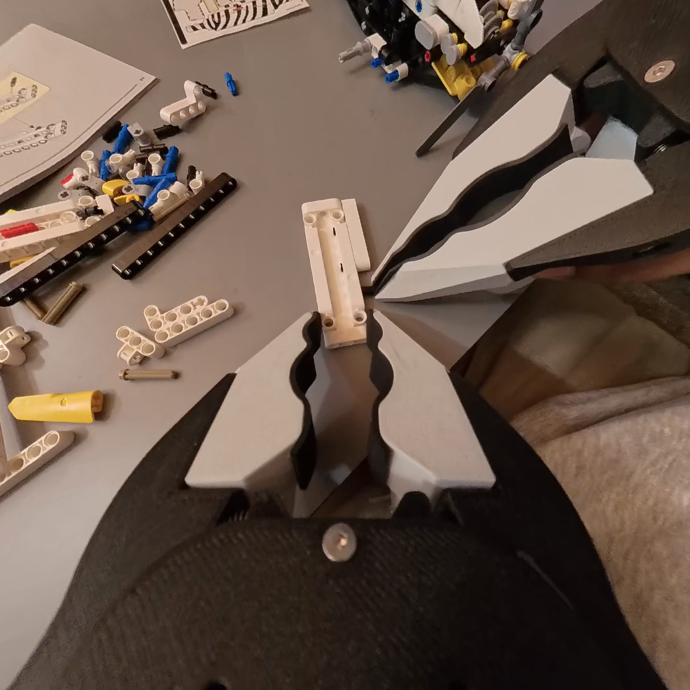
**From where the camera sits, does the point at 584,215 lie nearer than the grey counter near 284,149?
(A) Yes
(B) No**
A

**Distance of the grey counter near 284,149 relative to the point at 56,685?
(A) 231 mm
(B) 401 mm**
A

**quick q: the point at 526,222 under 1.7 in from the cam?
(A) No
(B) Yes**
A

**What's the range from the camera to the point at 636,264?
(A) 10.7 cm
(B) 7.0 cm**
A

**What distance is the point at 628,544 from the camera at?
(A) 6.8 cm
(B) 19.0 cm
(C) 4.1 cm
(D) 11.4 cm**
D

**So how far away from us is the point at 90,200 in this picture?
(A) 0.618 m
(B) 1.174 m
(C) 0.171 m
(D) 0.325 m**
C

